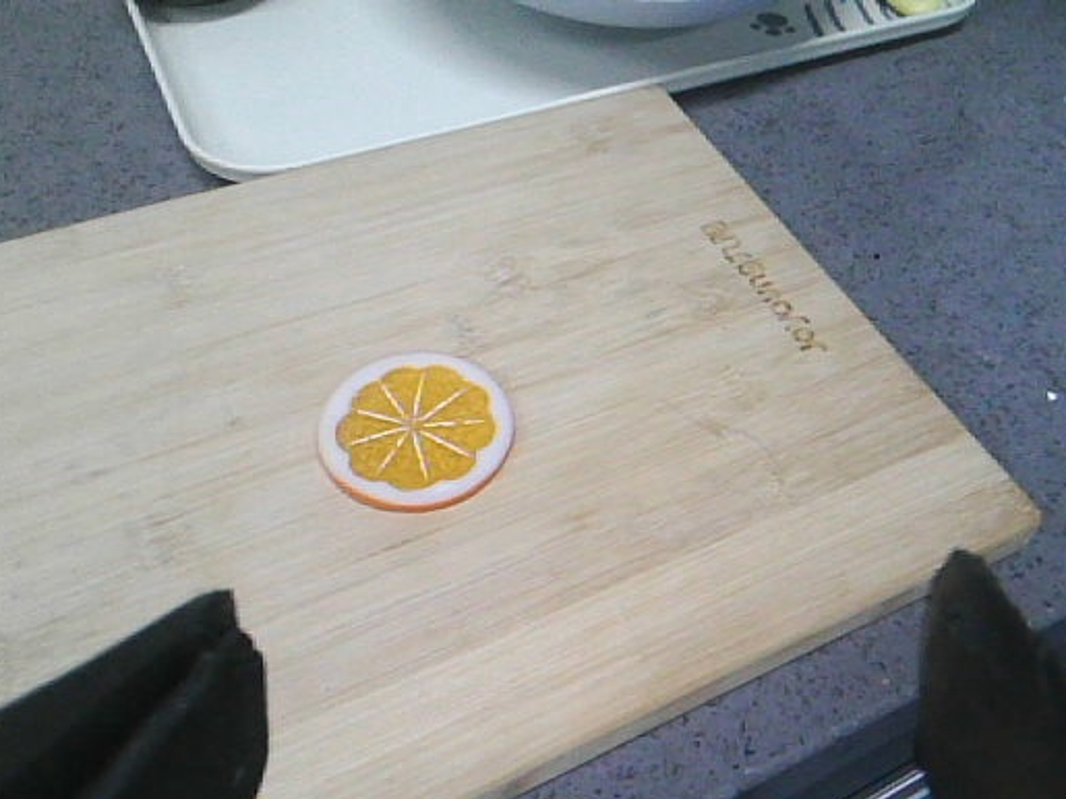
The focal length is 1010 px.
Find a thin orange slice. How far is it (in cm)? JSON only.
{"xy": [417, 433], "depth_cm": 30.2}
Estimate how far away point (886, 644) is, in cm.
29.0
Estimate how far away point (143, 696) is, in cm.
8.3
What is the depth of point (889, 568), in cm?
29.1
